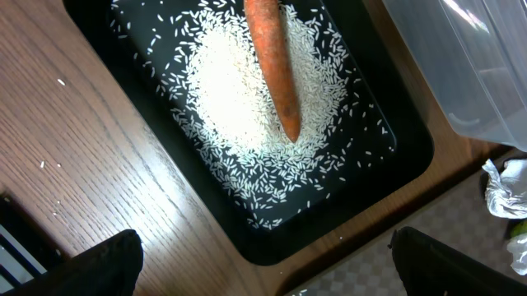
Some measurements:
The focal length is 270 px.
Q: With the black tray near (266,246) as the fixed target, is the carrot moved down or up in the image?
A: Down
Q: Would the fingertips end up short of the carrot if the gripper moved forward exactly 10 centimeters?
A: Yes
